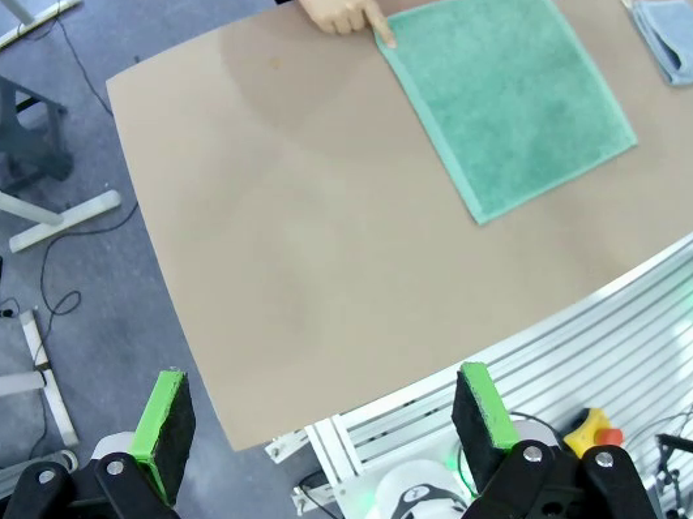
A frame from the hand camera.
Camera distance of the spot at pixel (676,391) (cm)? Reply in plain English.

It's roughly 75.4 cm from the lens.

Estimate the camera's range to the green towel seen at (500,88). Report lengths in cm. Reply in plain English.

Roughly 66.4 cm from the viewpoint.

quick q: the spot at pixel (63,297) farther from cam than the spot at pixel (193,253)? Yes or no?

Yes.

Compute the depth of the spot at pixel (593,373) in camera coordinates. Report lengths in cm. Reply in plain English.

Its depth is about 75.5 cm.

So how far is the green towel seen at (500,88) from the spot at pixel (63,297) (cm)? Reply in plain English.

Approximately 154.8 cm.

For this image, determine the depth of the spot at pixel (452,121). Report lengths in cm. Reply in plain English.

Somewhere near 65.5 cm.

